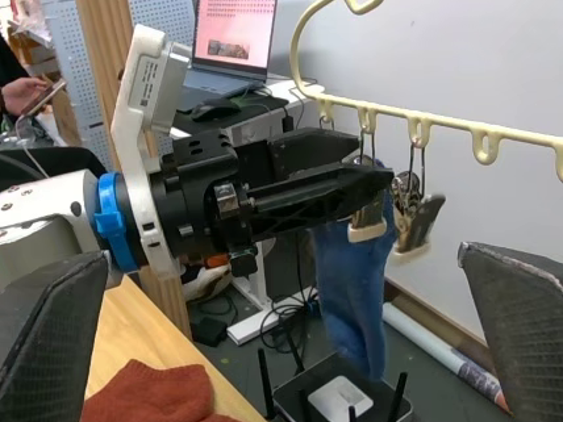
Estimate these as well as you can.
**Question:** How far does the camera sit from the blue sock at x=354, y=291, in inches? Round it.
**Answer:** 13 in

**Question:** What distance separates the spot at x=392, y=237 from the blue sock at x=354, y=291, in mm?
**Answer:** 56 mm

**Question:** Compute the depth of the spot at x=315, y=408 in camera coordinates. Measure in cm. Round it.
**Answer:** 111 cm

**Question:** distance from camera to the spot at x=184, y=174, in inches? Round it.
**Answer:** 9 in

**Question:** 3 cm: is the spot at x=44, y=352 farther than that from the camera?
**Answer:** Yes

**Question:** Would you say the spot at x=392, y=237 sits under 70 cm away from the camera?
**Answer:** Yes

